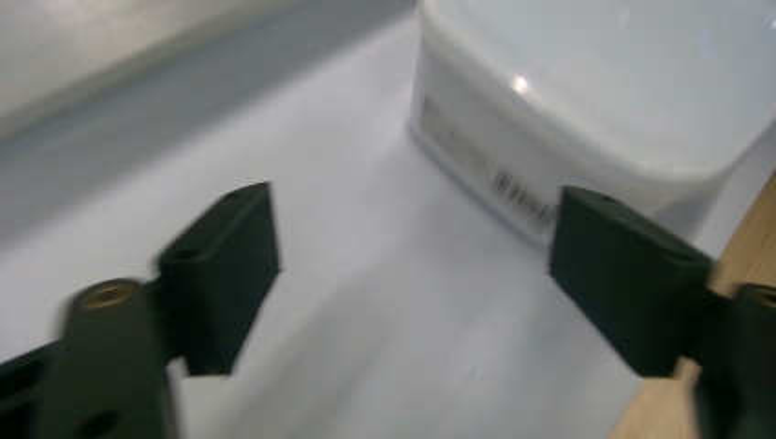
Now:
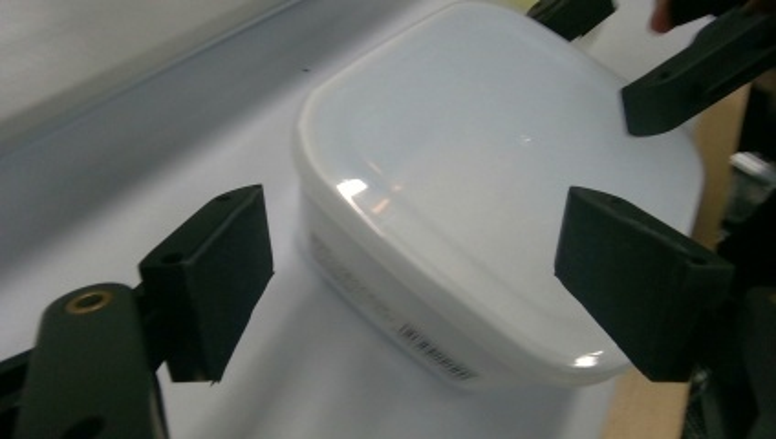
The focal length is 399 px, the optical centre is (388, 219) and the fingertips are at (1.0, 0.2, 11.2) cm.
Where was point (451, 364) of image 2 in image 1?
[539, 209]
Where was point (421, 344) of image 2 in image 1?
[512, 192]
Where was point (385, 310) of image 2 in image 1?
[483, 163]
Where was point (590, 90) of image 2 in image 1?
out of view
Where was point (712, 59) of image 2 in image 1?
out of view
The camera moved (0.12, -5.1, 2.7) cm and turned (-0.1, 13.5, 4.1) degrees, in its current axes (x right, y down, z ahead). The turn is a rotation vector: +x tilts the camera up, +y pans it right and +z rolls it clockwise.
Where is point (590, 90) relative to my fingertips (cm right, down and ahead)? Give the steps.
In image 1: out of view, so can't triangulate
Depth by eye: about 15.1 cm
Right of the camera = (x - centre x) * depth / focal length = (590 - 388) * 15.1 / 399 = 7.6 cm
Down from the camera = (y - centre y) * depth / focal length = (90 - 219) * 15.1 / 399 = -4.9 cm
From the fingertips = (right, down, depth) - fingertips = (7.6, -4.9, 15.1) - (1.0, 0.2, 11.2) = (6.6, -5.1, 3.9) cm
Is that point where the fingertips would close? no
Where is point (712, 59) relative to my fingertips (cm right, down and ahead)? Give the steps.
In image 1: out of view, so can't triangulate
Depth by eye: about 12.7 cm
Right of the camera: about 10.5 cm
Down from the camera: about -5.2 cm
From the fingertips = (right, down, depth) - fingertips = (10.5, -5.2, 12.7) - (1.0, 0.2, 11.2) = (9.5, -5.4, 1.5) cm
Is that point where the fingertips would close? no
